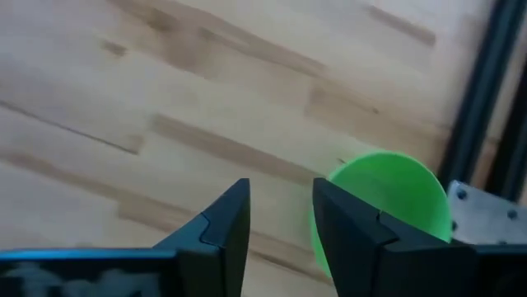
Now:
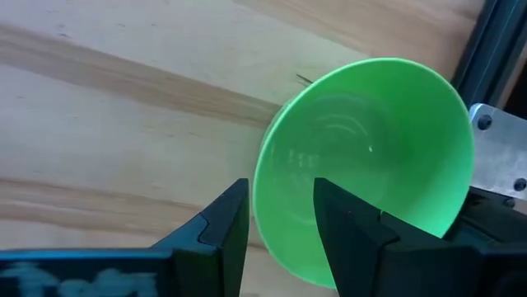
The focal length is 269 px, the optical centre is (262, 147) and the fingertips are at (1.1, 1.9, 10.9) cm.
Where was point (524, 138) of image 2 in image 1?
[496, 210]
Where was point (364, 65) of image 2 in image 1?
[379, 155]
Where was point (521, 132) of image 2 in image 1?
[491, 204]
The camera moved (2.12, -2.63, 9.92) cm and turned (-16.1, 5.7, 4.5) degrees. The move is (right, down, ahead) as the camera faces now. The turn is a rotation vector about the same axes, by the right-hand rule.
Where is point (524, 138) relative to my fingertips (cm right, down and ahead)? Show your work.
Match in image 1: (496, 210)
Lens distortion: small
With the camera's turn undone = (496, 210) rotated by (16.1, -5.7, -4.5) degrees = (451, 116)
Shift in x = 451 - 524 = -73 px
Pixels from centre = 451 - 262 = 189 px
Depth = (focal length × move right - pixels from centre × move ahead) / shift = (269 × 2.12 - 189 × 9.92) / (-73) = (570.28 - 1874.88) / (-73) = -1304.6 / (-73) = 17.9 cm
Right of the camera ≈ 17.7 cm
Down from the camera ≈ -0.6 cm
Offset = (right, down, depth) - fingertips = (17.7, -0.6, 17.9) - (1.1, 1.9, 10.9) = (16.6, -2.5, 7.0) cm
Between the fingers? no
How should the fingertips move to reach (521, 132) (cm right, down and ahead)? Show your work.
Match in image 1: (491, 204)
Lens distortion: small
With the camera's turn undone = (491, 204) rotated by (16.1, -5.7, -4.5) degrees = (447, 111)
Shift in x = 447 - 521 = -74 px
Pixels from centre = 447 - 262 = 185 px
Depth = (focal length × move right - pixels from centre × move ahead) / shift = (269 × 2.12 - 185 × 9.92) / (-74) = (570.28 - 1835.2) / (-74) = -1264.92 / (-74) = 17.1 cm
Right of the camera ≈ 16.7 cm
Down from the camera ≈ -0.9 cm
Offset = (right, down, depth) - fingertips = (16.7, -0.9, 17.1) - (1.1, 1.9, 10.9) = (15.6, -2.8, 6.2) cm
Between the fingers? no
